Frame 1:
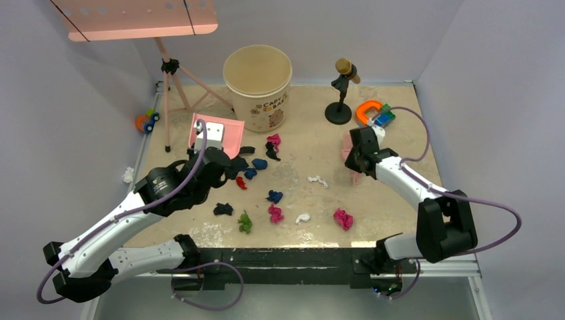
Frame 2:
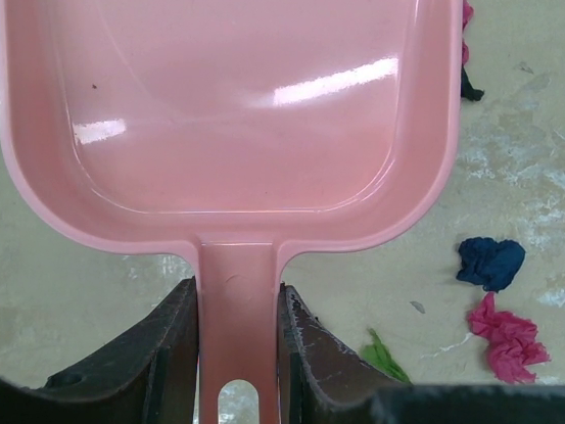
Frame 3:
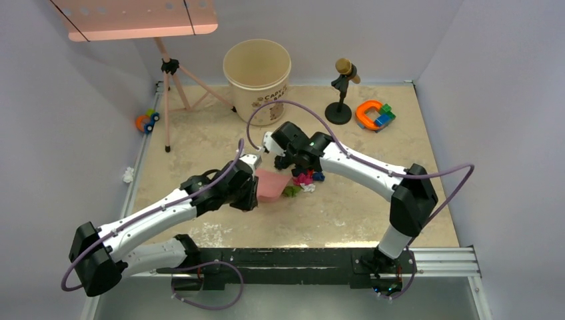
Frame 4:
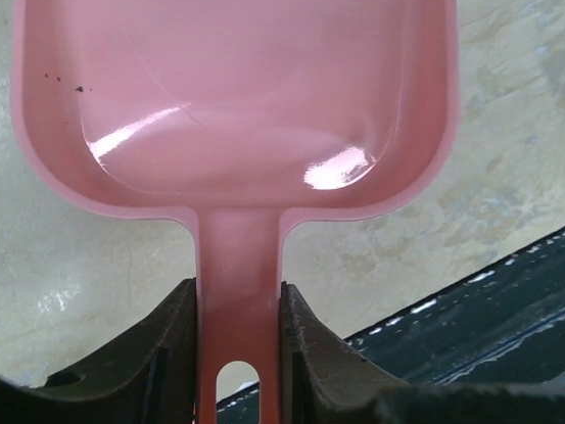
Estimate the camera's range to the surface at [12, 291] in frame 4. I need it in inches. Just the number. 8.7
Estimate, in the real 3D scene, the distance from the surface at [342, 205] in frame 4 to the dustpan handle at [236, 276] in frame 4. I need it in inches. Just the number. 1.7
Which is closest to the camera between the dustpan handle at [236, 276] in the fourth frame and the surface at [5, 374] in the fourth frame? dustpan handle at [236, 276] in the fourth frame
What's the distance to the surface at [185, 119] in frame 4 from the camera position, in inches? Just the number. 6.6
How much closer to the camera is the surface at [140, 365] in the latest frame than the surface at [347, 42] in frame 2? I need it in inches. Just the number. 2.9
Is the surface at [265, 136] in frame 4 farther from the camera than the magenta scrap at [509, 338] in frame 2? no
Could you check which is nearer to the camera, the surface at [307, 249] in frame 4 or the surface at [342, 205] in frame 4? surface at [342, 205] in frame 4
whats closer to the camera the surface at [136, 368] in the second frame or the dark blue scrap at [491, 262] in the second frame surface at [136, 368] in the second frame
